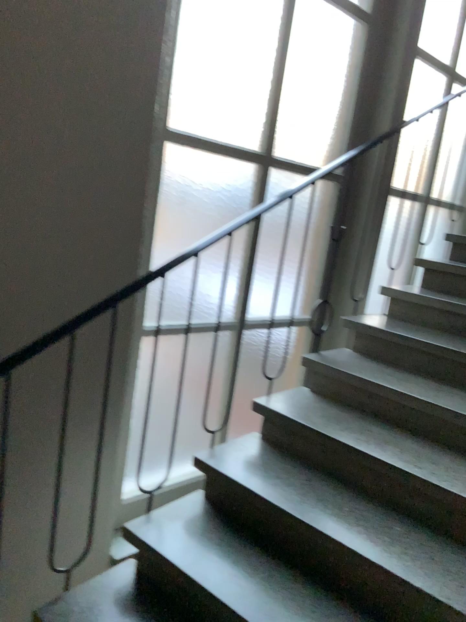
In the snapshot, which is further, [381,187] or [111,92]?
[381,187]

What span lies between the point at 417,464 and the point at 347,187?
1.64 m

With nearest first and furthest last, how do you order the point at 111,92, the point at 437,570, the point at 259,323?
the point at 437,570, the point at 111,92, the point at 259,323

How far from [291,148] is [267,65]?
1.38 feet

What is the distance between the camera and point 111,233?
182cm

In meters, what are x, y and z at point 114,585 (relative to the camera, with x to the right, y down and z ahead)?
(-0.41, 0.97, 1.79)

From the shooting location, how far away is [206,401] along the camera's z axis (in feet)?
8.96

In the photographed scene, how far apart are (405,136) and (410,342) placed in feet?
5.42

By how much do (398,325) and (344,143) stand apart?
3.52ft

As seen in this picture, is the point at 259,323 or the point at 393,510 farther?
the point at 259,323

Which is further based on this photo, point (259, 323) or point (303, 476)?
point (259, 323)

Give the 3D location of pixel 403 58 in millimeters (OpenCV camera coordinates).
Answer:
(941, -1354, 2869)

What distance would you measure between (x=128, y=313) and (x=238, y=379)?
1.12m

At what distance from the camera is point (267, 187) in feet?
8.57

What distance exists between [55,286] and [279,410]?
987 mm

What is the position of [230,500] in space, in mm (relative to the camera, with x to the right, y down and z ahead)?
(-6, 699, 1854)

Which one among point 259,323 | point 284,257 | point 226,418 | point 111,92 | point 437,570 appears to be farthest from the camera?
point 284,257

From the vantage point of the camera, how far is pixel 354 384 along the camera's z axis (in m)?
2.19

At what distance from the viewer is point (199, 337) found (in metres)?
2.62

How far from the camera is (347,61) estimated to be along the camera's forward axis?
9.62 feet

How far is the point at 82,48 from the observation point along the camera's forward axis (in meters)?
1.60

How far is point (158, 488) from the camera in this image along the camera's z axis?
2191 mm

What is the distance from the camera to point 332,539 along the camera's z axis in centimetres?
157
